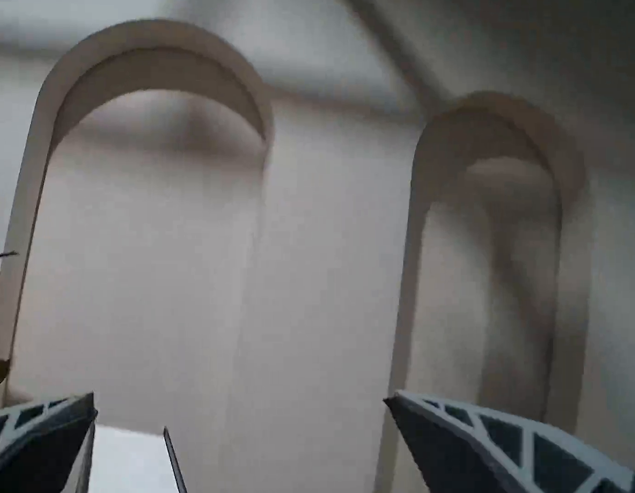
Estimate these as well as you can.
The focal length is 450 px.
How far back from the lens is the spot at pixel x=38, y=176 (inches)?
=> about 55.6 in
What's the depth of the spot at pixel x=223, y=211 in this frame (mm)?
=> about 1610 mm
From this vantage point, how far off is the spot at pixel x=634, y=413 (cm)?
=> about 173.0 cm
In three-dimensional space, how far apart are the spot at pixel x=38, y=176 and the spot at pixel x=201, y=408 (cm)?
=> about 100.1 cm
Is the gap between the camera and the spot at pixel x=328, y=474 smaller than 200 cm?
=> yes
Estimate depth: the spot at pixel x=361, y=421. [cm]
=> about 144.8 cm
